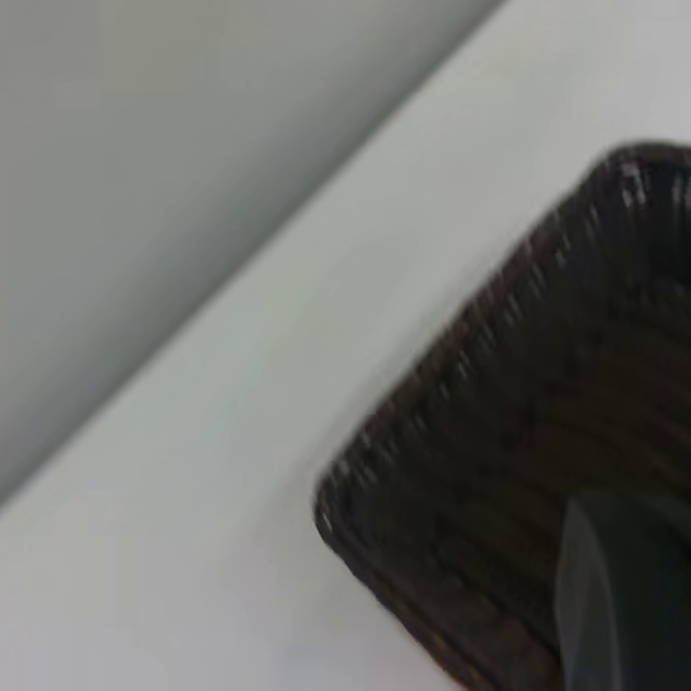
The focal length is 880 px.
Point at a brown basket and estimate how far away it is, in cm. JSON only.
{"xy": [589, 373], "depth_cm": 56.8}
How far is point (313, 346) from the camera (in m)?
0.671
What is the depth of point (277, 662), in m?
0.561
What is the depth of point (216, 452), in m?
0.655
